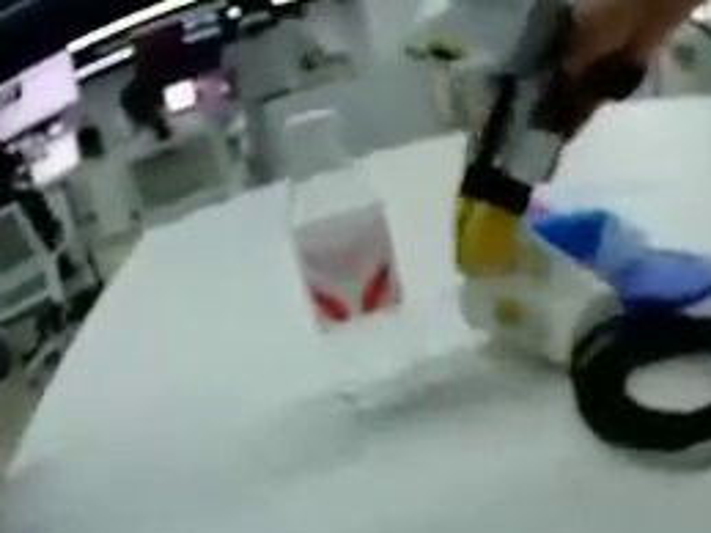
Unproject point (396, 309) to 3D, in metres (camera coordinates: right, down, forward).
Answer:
(0.023, 0.024, 0.329)

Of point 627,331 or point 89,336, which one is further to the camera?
point 89,336

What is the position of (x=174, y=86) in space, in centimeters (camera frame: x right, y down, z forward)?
(-113.3, -110.0, 330.0)

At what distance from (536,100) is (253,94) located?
269.3 centimetres

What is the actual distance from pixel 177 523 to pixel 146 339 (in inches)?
12.42

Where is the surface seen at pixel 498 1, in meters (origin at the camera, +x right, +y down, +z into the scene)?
(0.066, -0.146, 0.286)

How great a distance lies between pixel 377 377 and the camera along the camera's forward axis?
343 millimetres

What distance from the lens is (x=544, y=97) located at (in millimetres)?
309

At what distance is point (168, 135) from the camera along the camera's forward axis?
239.1 cm

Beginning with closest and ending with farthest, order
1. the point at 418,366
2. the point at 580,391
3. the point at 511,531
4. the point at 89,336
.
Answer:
the point at 511,531 < the point at 580,391 < the point at 418,366 < the point at 89,336

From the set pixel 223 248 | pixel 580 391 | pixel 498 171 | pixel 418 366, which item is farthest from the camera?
pixel 223 248

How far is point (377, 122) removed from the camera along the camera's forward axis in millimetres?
3214

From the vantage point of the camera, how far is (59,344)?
3.017 meters

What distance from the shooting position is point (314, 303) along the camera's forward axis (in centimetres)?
33.0

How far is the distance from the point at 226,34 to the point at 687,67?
2626mm

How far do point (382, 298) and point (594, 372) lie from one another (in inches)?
5.01

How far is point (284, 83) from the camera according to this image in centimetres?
274.5

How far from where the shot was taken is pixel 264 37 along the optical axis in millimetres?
2702

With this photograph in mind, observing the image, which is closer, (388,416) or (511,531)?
(511,531)

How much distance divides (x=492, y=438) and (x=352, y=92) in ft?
9.928

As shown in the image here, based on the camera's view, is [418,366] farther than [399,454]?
Yes

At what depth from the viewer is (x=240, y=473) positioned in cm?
33.2

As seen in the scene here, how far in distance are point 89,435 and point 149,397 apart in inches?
2.48
